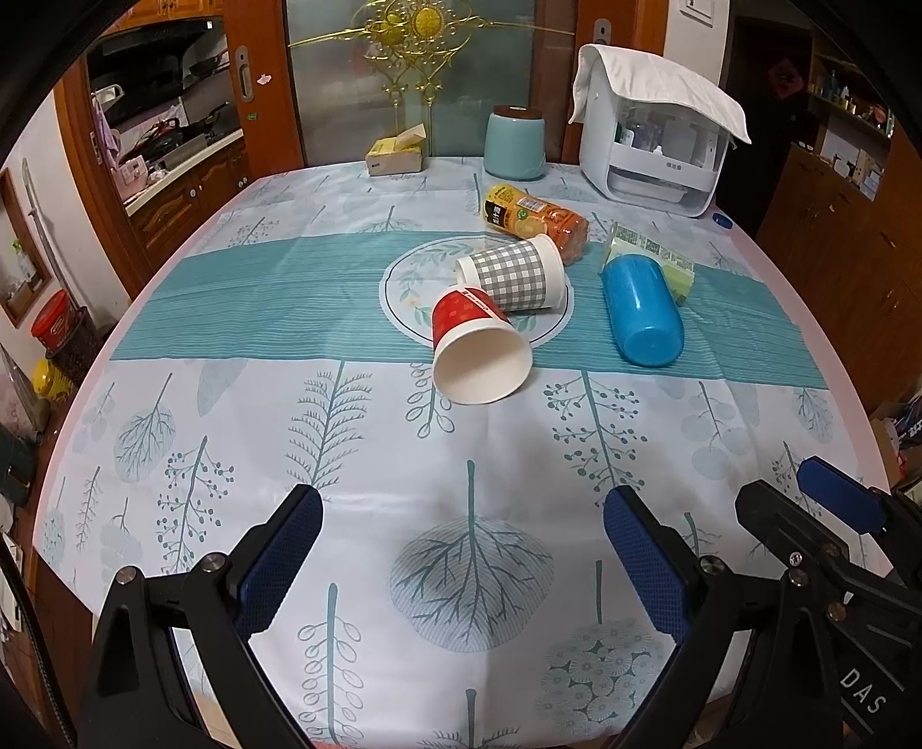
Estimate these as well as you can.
[request] If a robot that mixes up left and right were told to grab the one on the right in this view, which of the red paper cup located at (482, 362) or the white appliance located at (648, 152) would it grab?
[reply] the red paper cup
[request] In a camera frame with z pointing forward, is the z-offset from the white appliance located at (648, 152) to the red paper cup located at (482, 362) positive or negative?
[reply] negative
[request] Horizontally speaking, is the green packet located at (622, 240) between the red paper cup located at (482, 362) and the left edge of the image?
[reply] no
[request] For the teal canister located at (513, 149) and the red paper cup located at (482, 362) to be equally far from the camera by moving only the red paper cup located at (482, 362), should the red paper cup located at (482, 362) go toward the camera or away from the camera?
[reply] away from the camera
